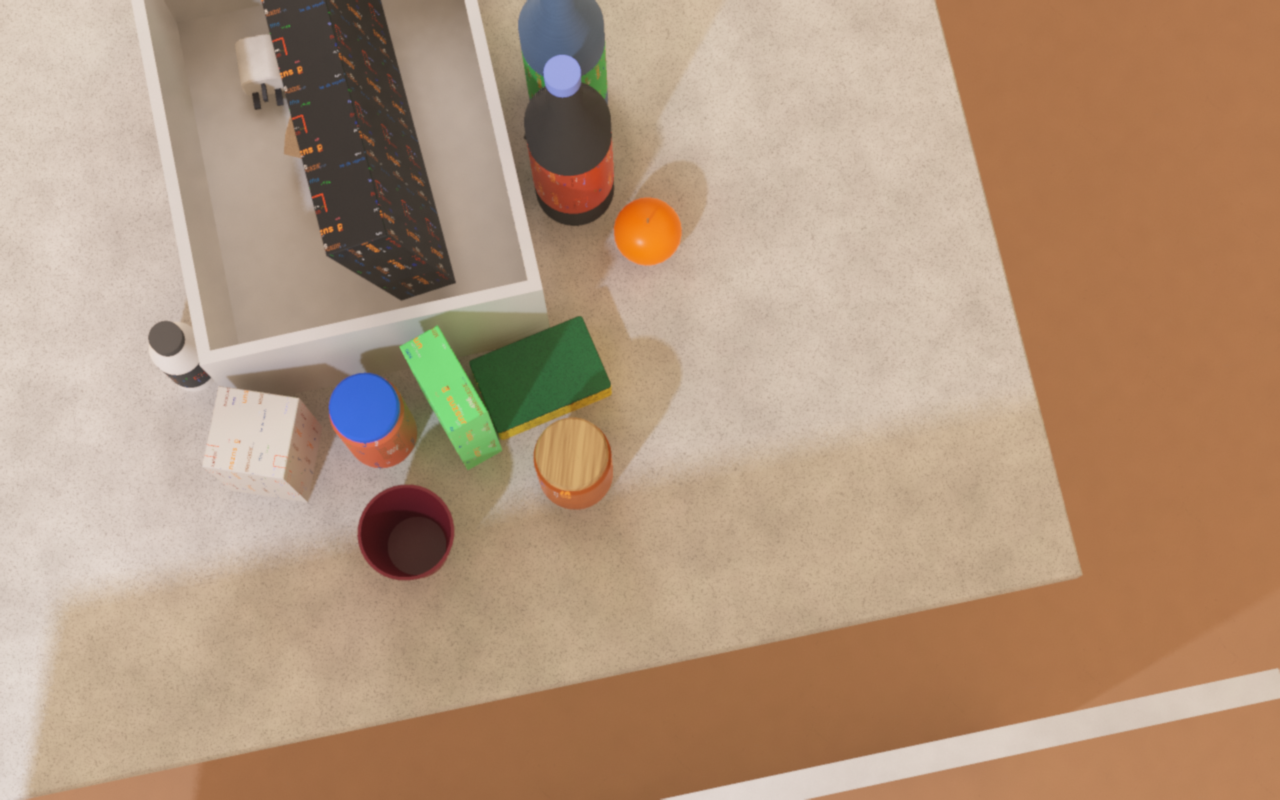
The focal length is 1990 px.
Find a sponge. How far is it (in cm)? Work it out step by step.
Location: (541, 377)
Opposite edges: (525, 338), (557, 417)
Apparent span = √((557 - 525)² + (417 - 338)²) = 85 px
True span ≈ 7.9 cm
Depth = focal length × true span / apparent span = 1990 × 7.9 / 85 = 185.0 cm
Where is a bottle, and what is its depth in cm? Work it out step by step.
Location: (570, 145)
Opposite edges: (527, 142), (611, 138)
Apparent span = √((611 - 527)² + (142 - 138)²) = 84 px
True span ≈ 7.3 cm
Depth = focal length × true span / apparent span = 1990 × 7.3 / 84 = 172.9 cm
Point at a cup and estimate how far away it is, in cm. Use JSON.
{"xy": [406, 532], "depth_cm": 183.8}
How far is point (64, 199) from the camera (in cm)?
191.0
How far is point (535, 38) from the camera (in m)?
1.725
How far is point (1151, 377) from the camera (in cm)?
257.6
